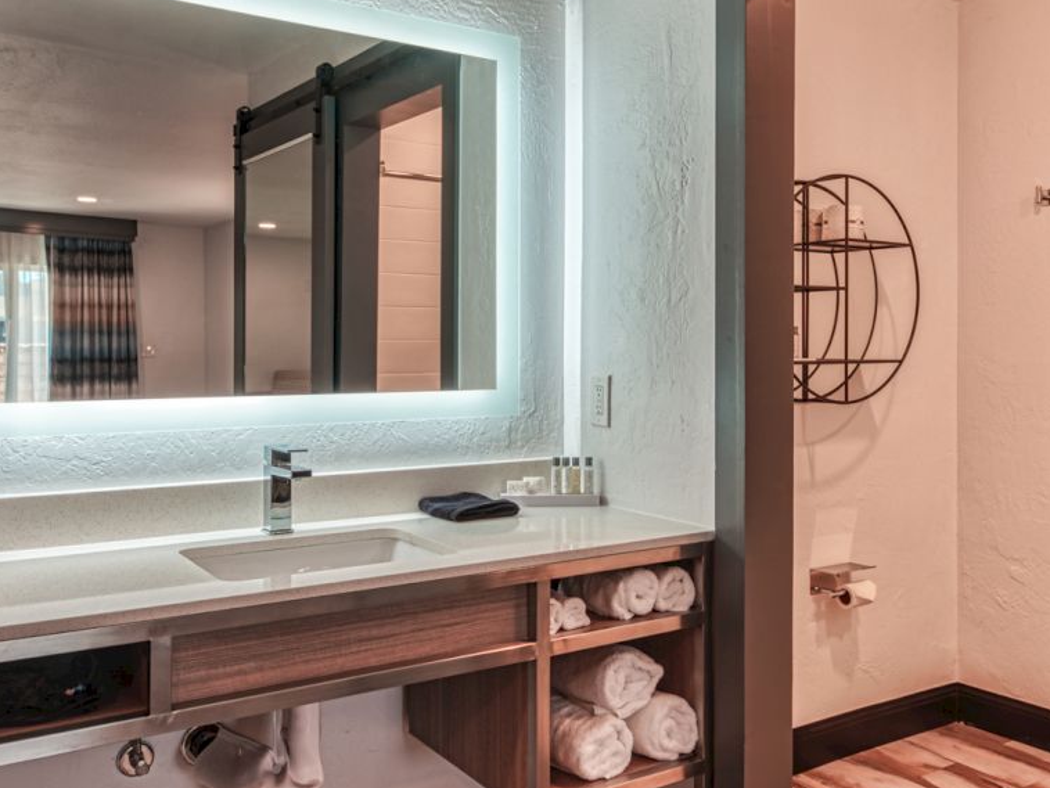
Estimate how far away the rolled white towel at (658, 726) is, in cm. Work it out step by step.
Edges: (627, 726), (698, 726)
True size ≈ 14.4 cm
Size in the image = 698 − 627 = 71 px
Focal length ≈ 1030 px
Depth = focal length × true size ÷ size in the image = 1030 × 14.4 ÷ 71 = 208.9 cm
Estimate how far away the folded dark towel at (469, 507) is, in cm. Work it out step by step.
Edges: (418, 507), (519, 507)
True size ≈ 22.6 cm
Size in the image = 519 − 418 = 101 px
Depth = focal length × true size ÷ size in the image = 1030 × 22.6 ÷ 101 = 230.5 cm
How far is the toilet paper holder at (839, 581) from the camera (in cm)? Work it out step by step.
Edges: (809, 584), (876, 584)
True size ≈ 19.7 cm
Size in the image = 876 − 809 = 67 px
Depth = focal length × true size ÷ size in the image = 1030 × 19.7 ÷ 67 = 302.9 cm
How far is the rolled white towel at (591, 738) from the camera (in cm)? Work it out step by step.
Edges: (590, 704), (590, 782)
True size ≈ 15.2 cm
Size in the image = 782 − 704 = 78 px
Depth = focal length × true size ÷ size in the image = 1030 × 15.2 ÷ 78 = 200.7 cm
